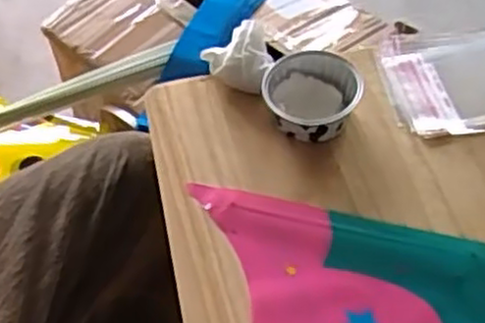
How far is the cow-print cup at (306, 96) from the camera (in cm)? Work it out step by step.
Edges: (261, 92), (363, 92)
Physical size ≈ 8.8 cm
Size in pixels = 363 - 261 = 102 px
Focal length ≈ 750 px
Distance = focal length * physical size / size in pixels = 750 * 8.8 / 102 = 64.7 cm
